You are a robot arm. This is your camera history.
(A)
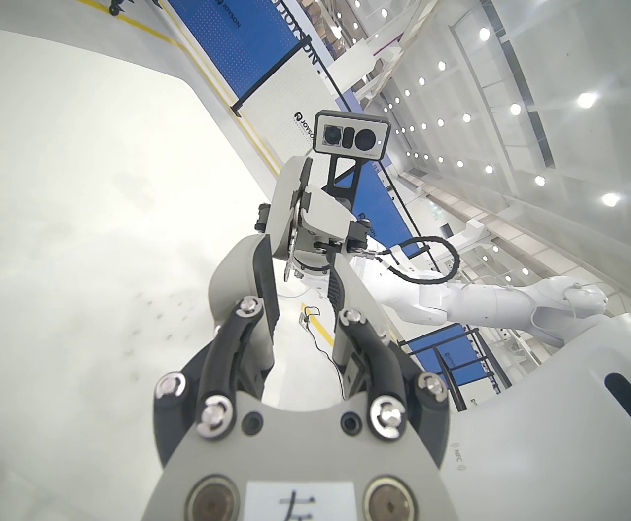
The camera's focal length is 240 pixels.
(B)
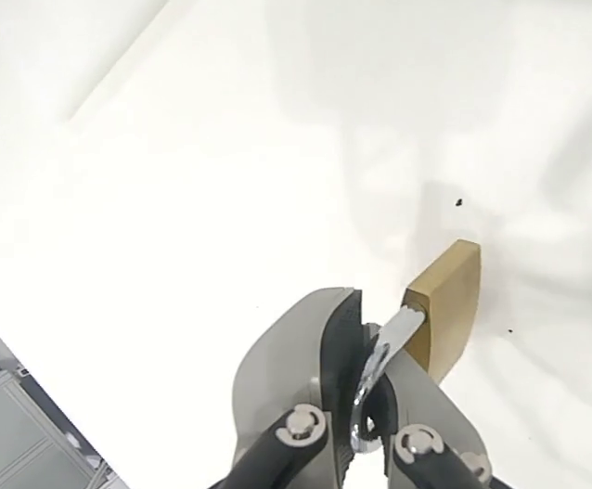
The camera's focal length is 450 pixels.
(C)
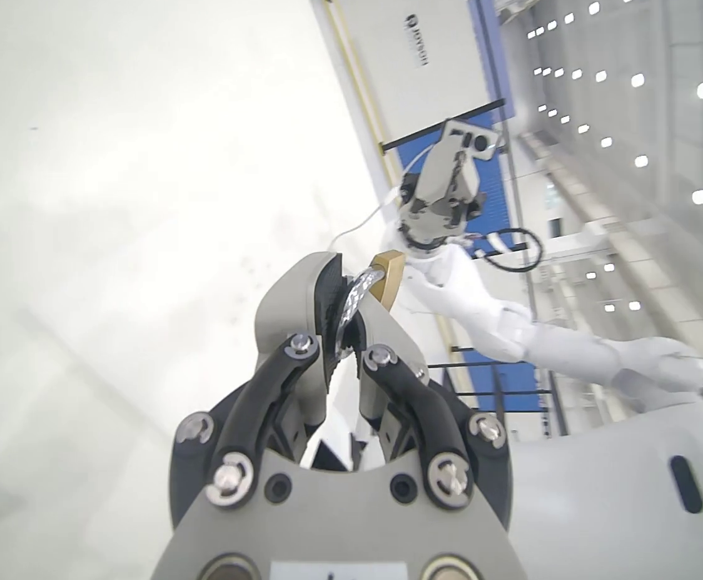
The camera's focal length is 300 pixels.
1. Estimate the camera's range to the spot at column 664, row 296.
516 cm.
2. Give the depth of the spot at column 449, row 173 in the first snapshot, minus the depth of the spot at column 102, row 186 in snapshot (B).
750 cm.
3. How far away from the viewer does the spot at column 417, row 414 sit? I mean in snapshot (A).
6 cm.
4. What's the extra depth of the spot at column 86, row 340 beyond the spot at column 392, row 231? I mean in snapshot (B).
16 cm.
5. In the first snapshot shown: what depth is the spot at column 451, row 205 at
697 cm.
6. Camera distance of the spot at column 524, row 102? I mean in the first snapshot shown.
484 cm.
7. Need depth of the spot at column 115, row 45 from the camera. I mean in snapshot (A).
143 cm.
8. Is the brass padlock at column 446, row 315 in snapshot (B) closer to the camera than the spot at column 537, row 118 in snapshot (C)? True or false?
True.
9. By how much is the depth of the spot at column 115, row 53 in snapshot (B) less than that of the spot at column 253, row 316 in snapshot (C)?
11 cm.
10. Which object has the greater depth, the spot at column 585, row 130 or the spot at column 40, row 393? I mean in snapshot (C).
The spot at column 585, row 130.
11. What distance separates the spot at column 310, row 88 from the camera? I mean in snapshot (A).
240 cm.
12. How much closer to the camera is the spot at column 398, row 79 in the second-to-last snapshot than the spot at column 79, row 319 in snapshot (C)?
4 cm.
